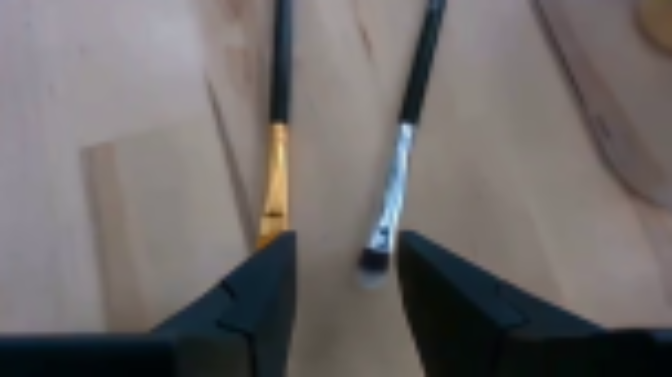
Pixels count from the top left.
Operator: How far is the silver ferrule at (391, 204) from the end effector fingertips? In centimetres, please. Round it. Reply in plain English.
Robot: Distance from the fingertips to the silver ferrule at (391, 204): 2 centimeters.
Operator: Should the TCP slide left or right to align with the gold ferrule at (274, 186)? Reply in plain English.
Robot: Relative to the end effector, the gold ferrule at (274, 186) falls on the left.
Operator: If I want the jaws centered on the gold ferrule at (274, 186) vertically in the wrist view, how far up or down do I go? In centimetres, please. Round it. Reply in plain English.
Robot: From the hand camera's perspective, the gold ferrule at (274, 186) is offset from the gripper centerline by 1 centimeter up.
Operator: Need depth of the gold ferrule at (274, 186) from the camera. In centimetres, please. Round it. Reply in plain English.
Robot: The distance between the lens and the gold ferrule at (274, 186) is 12 centimeters.
